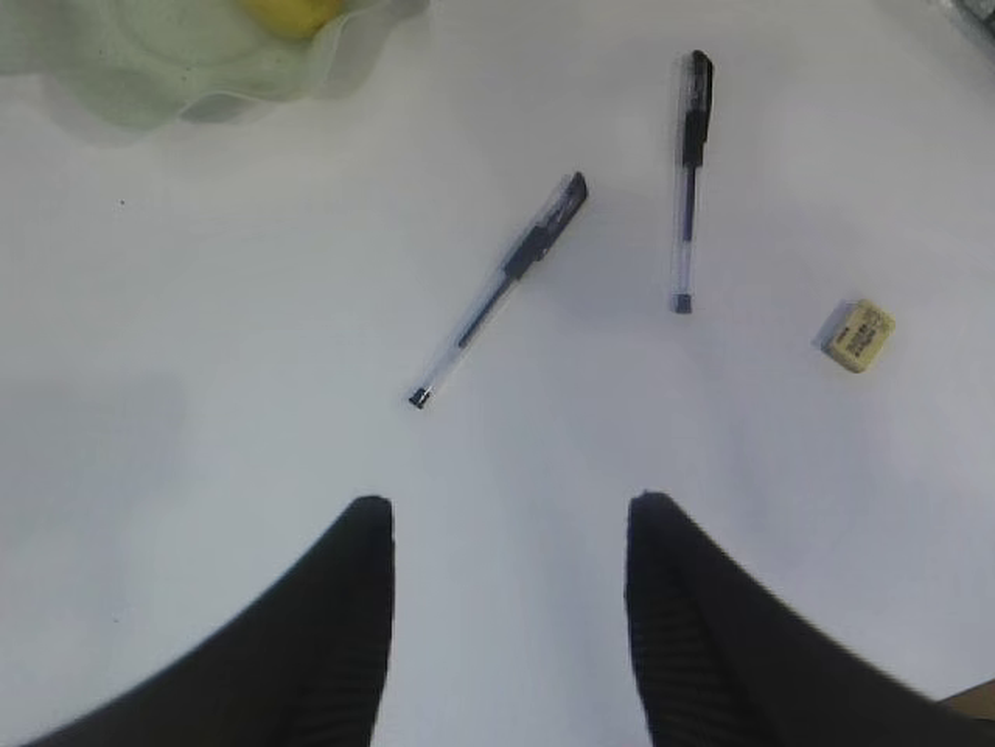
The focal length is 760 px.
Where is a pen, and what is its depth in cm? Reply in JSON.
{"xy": [568, 198], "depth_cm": 40.3}
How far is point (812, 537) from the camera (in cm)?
38.1
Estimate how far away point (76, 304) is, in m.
0.37
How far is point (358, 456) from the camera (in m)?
0.37
